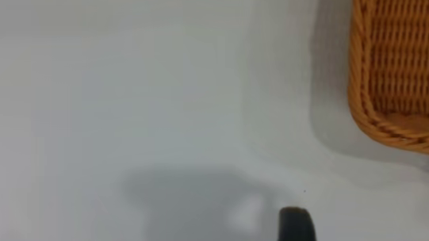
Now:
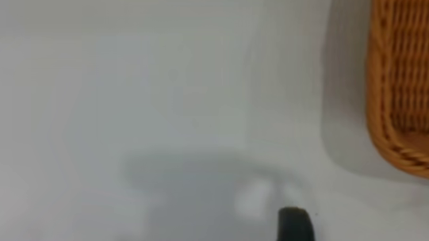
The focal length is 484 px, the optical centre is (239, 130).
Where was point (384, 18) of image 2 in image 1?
[364, 4]
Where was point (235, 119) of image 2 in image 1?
[228, 100]
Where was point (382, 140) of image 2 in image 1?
[361, 115]
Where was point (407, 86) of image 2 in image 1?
[389, 72]
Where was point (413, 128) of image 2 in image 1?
[394, 110]
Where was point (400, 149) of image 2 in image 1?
[378, 123]
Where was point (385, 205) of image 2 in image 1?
[368, 182]
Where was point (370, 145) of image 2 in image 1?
[354, 126]
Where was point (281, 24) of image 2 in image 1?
[272, 13]
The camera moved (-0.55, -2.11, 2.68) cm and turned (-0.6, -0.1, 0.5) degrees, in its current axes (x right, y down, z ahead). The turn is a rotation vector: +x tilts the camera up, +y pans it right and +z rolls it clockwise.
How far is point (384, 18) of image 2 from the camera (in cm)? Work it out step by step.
In image 1: (364, 4)
Lens distortion: small
With the camera's turn undone = (364, 4) rotated by (0.6, 0.1, -0.5) degrees = (364, -3)
Shift in y = -3 - 18 = -21 px
Pixels from centre = -3 - 130 = -133 px
Depth = (focal length · move down - pixels from centre · move ahead) / shift = (484 · (-2.11) - (-133) · 2.68) / (-21) = (-1021.24 - (-356.44)) / (-21) = -664.8 / (-21) = 31.7 cm
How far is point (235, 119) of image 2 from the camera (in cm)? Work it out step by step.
In image 1: (228, 100)
Lens distortion: small
With the camera's turn undone = (228, 100) rotated by (0.6, 0.1, -0.5) degrees = (229, 95)
Shift in y = 95 - 119 = -24 px
Pixels from centre = 95 - 130 = -35 px
Depth = (focal length · move down - pixels from centre · move ahead) / shift = (484 · (-2.11) - (-35) · 2.68) / (-24) = (-1021.24 - (-93.8)) / (-24) = -927.44 / (-24) = 38.6 cm
